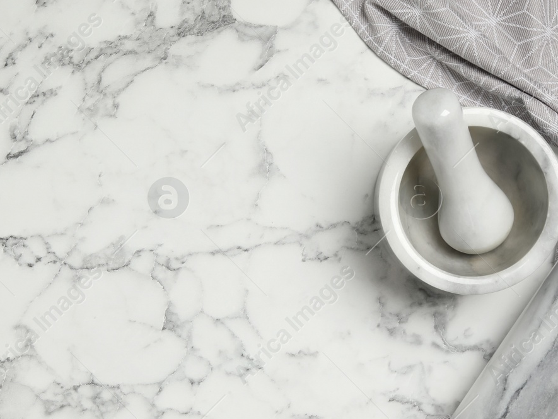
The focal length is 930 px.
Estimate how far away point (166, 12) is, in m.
0.68
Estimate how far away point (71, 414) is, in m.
0.66
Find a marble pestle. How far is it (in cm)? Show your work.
Location: (459, 176)
Edge pixels: (429, 89), (488, 250)
Size in pixels = sqrt((488 - 429)^2 + (250 - 89)^2) = 171 px
Real size: about 10.9 cm
Distance = focal length * real size / size in pixels = 930 * 10.9 / 171 = 59.3 cm
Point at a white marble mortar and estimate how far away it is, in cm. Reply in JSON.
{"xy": [507, 171], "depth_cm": 63.9}
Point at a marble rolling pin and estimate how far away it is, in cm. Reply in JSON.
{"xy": [550, 356], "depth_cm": 59.3}
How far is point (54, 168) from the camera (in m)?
0.67
